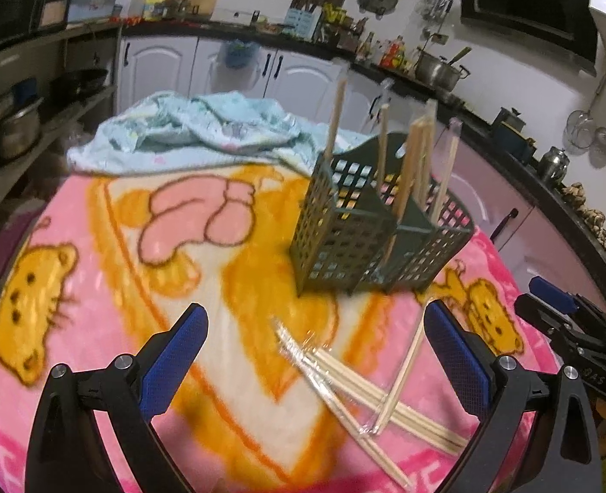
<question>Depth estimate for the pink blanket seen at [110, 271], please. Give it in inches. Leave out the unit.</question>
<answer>8.3</answer>
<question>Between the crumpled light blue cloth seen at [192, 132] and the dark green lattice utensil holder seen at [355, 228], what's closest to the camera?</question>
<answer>dark green lattice utensil holder</answer>
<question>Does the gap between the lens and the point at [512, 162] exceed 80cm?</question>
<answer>no</answer>
